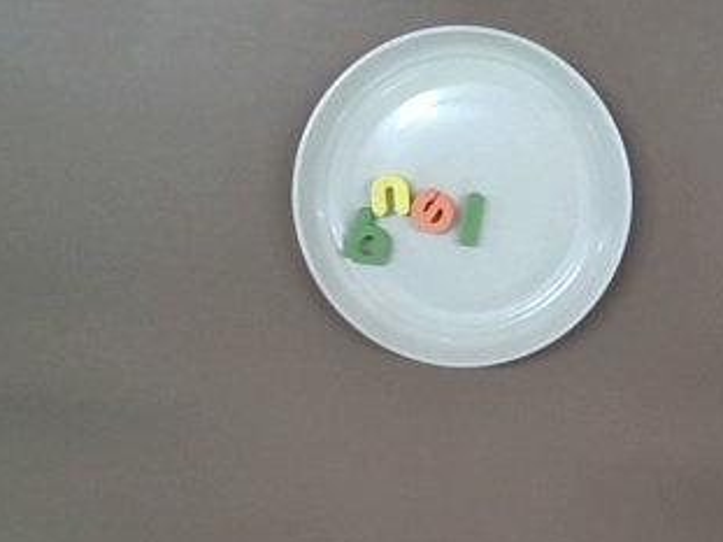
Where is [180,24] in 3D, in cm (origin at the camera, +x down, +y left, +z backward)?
(-14.6, 10.5, -57.3)

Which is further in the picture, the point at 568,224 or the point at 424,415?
the point at 424,415

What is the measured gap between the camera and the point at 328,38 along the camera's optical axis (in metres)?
0.556

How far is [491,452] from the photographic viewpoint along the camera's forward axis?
57.1 cm

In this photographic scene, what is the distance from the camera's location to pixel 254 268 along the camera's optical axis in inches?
23.10

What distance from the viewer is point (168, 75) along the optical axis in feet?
1.901

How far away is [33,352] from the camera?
0.626 m

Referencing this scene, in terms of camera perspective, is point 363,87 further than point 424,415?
No

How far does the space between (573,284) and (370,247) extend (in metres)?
0.126

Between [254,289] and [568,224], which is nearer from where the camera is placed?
[568,224]

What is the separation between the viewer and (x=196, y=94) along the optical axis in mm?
577

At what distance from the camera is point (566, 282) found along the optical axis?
53.6cm

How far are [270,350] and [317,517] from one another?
0.117 meters

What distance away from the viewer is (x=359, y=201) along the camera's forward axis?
561 millimetres

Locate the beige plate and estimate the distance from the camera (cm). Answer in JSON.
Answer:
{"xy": [559, 122], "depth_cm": 52.8}

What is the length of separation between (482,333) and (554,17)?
19.3cm

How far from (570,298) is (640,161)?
9.3 centimetres

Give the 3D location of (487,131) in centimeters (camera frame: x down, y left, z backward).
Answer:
(-8.3, -7.6, -54.0)
